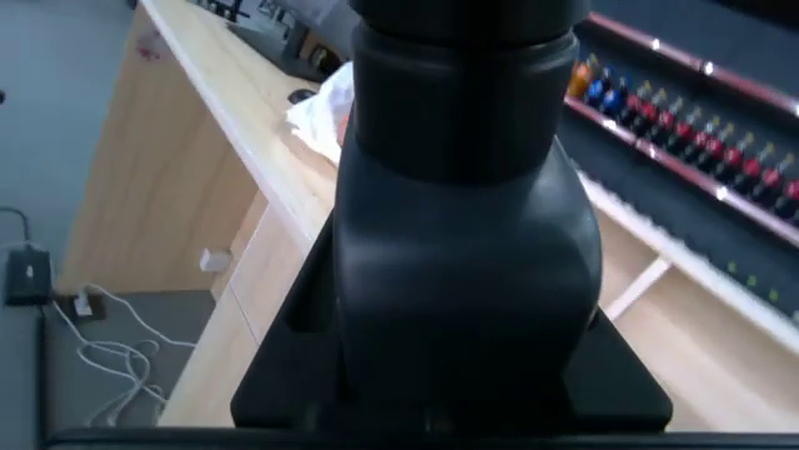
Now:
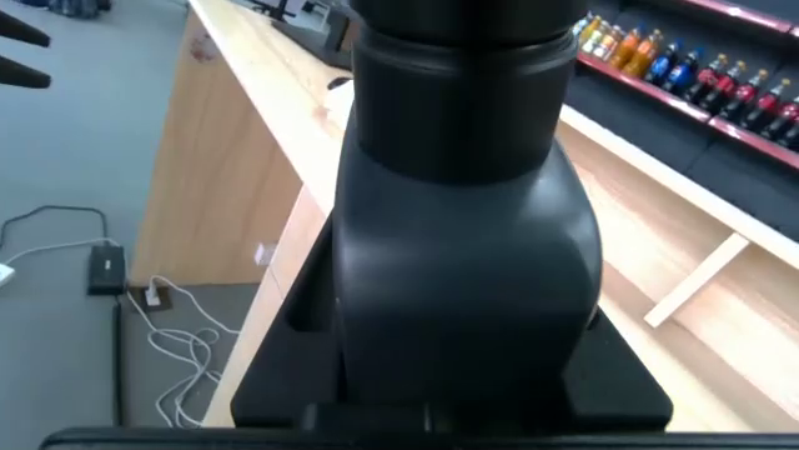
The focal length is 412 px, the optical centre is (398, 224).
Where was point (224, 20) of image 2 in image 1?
[175, 17]
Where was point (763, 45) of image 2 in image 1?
[680, 77]
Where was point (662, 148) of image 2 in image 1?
[596, 164]
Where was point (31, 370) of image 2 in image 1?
out of view
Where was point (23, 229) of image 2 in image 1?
out of view
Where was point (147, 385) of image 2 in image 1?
[76, 403]
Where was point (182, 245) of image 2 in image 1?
[120, 251]
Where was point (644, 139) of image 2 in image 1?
[581, 155]
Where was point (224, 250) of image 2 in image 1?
[166, 256]
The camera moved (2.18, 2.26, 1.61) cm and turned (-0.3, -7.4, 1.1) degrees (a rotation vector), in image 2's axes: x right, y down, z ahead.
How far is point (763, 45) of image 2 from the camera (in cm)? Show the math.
Match in image 1: (680, 77)
Lens distortion: small
Without the rotation = (680, 77) rotated by (0.3, 7.4, -1.1) degrees = (764, 52)
Disparity in y = 52 − 45 = 7 px, too small to triangulate
Depth ≈ 176.2 cm
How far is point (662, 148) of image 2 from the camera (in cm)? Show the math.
Match in image 1: (596, 164)
Lens distortion: small
Without the rotation = (596, 164) rotated by (0.3, 7.4, -1.1) degrees = (665, 153)
Disparity in y = 153 − 148 = 5 px, too small to triangulate
Depth ≈ 203.5 cm
